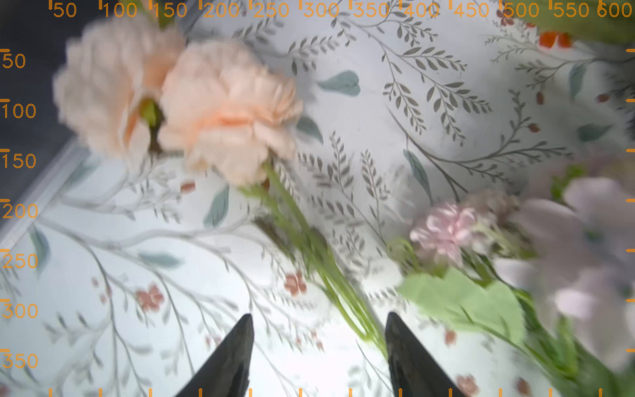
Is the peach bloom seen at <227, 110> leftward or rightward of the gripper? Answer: Left.
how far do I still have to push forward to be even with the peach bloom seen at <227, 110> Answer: Approximately 5.2 cm.
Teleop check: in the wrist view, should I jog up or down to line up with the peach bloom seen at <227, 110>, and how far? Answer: Up 7.5 cm.
